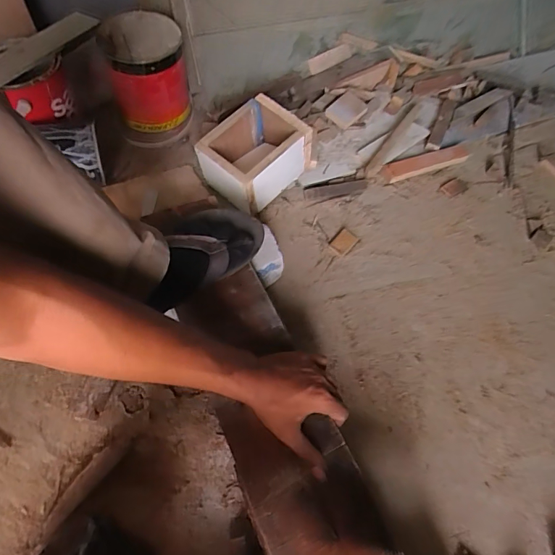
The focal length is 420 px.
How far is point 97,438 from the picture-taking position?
53.7 centimetres

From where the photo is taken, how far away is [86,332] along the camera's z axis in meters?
0.31

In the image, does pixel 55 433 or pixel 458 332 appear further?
pixel 458 332

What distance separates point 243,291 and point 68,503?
318 mm

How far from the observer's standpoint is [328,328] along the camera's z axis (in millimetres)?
644

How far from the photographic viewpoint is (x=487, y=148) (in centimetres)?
90.5

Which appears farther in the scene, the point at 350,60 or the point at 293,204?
the point at 350,60

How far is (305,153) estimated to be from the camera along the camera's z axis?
0.74 meters

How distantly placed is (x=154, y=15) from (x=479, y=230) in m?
0.73

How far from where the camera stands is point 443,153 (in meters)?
0.87

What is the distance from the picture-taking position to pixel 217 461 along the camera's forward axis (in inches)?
21.04

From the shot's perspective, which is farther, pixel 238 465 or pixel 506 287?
pixel 506 287

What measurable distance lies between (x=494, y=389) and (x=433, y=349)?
10.0 cm

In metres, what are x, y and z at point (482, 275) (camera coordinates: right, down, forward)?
(0.355, -0.003, 0.725)

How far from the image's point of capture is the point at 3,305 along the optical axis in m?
0.26

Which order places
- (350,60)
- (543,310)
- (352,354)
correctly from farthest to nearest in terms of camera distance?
(350,60) > (543,310) > (352,354)

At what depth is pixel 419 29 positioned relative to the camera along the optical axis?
1.00m

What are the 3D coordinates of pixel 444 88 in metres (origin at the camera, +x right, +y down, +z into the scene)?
(0.390, -0.441, 0.981)

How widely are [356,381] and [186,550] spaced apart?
299mm

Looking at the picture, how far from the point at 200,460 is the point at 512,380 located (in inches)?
18.20

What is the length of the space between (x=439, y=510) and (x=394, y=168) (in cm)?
59.5

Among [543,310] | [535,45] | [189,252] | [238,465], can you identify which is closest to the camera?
[238,465]

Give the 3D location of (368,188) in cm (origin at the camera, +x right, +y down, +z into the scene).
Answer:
(17.5, -17.1, 80.7)
